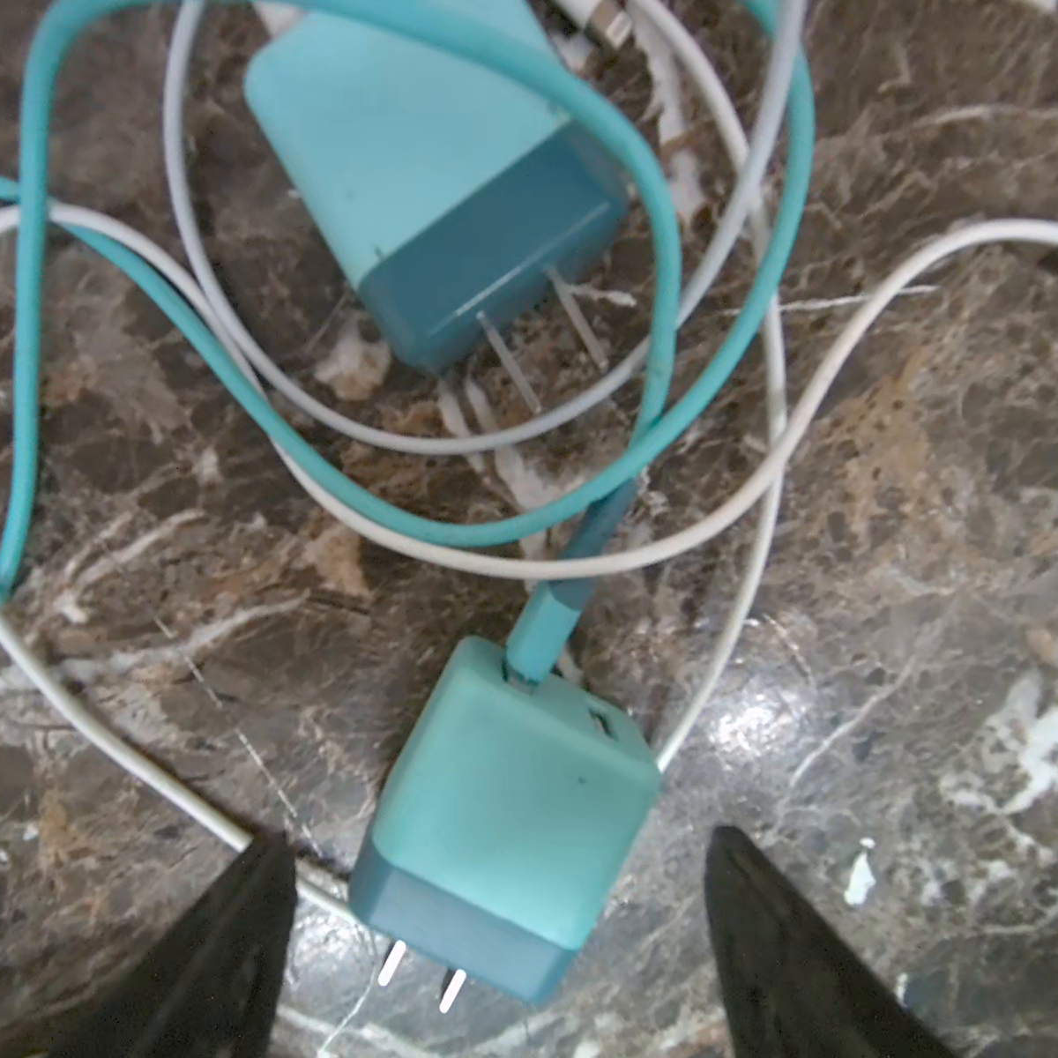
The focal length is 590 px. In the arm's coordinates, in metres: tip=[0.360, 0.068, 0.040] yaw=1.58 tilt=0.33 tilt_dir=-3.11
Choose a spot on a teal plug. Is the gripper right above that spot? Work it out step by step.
Teal plug: pixel (521, 791)
Going straight down, the gripper lands at: (501, 853)
Gap right in the picture ≈ 0.003 m
Gap up in the picture ≈ 0.009 m
Picture right, in the arm's axes = (cos(yaw), sin(yaw)) = (cos(1.58), sin(1.58)) = (-0.009, 1.000)
Picture up, in the arm's axes = (-sin(yaw), cos(yaw)) = (-1.000, -0.009)
Move = gap right × picture right + gap up × picture up = 0.003 × (-0.009, 1.000) + 0.009 × (-1.000, -0.009) = (-0.009, 0.003) m
Goal = tip + move = (0.360, 0.068) + (-0.009, 0.003) = (0.351, 0.071) m
Distance to move = √((-0.009)² + 0.003²) = 0.009 m
Lined up (within 0.02 m)? 0.009 < 0.02, so yes
